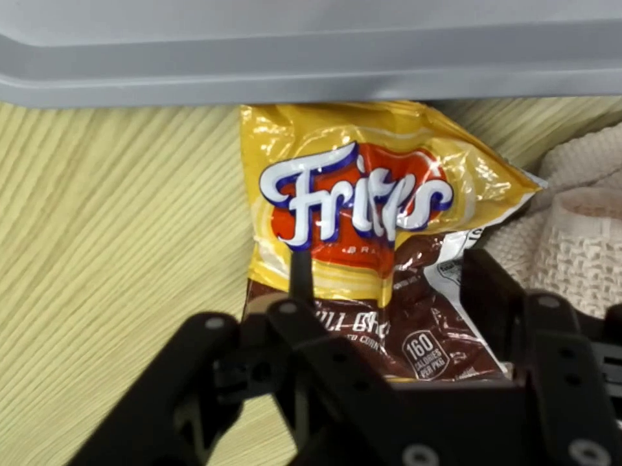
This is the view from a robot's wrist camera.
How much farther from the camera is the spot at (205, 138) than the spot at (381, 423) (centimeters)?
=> 13 cm
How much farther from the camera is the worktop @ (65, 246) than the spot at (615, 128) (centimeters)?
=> 8 cm
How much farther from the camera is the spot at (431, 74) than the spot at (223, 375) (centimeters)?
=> 5 cm
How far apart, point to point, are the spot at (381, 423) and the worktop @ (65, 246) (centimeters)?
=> 23 cm
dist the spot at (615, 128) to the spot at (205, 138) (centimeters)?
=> 16 cm
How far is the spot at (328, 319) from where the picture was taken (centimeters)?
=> 20 cm
